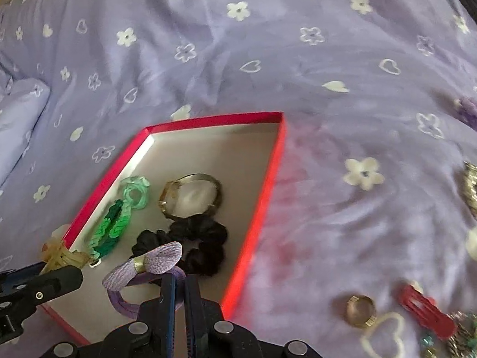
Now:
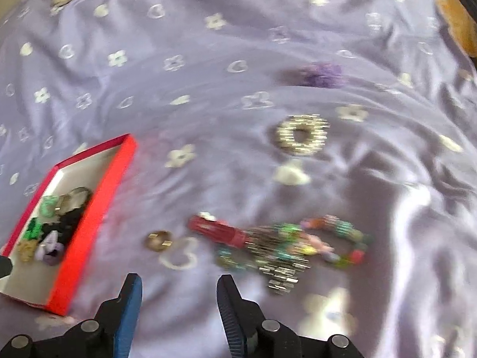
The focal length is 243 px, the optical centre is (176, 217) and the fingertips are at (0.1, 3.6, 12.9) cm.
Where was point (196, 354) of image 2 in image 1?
out of view
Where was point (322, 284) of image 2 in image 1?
out of view
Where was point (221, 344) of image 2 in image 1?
out of view
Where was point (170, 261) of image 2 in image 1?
[374, 347]
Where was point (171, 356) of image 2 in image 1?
out of view
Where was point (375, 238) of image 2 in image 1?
out of view
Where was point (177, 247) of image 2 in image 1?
[379, 326]
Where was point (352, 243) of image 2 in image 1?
out of view
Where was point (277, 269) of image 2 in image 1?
out of view
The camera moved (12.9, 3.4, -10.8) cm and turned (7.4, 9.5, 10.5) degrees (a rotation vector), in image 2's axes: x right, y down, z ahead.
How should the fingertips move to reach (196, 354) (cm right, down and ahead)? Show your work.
Match in image 1: out of view, so can't triangulate
Depth ~ 14.7 cm
Right of the camera ~ 1.4 cm
Down from the camera ~ 9.4 cm
Offset = (right, down, depth) - fingertips = (1.4, 9.4, 14.7) - (0.1, 3.6, 12.9) = (1.3, 5.8, 1.8) cm
Between the fingers? no
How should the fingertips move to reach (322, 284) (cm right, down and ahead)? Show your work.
Match in image 1: out of view, so can't triangulate
Depth ~ 14.3 cm
Right of the camera ~ 10.2 cm
Down from the camera ~ 4.7 cm
Offset = (right, down, depth) - fingertips = (10.2, 4.7, 14.3) - (0.1, 3.6, 12.9) = (10.1, 1.1, 1.4) cm
Between the fingers? no
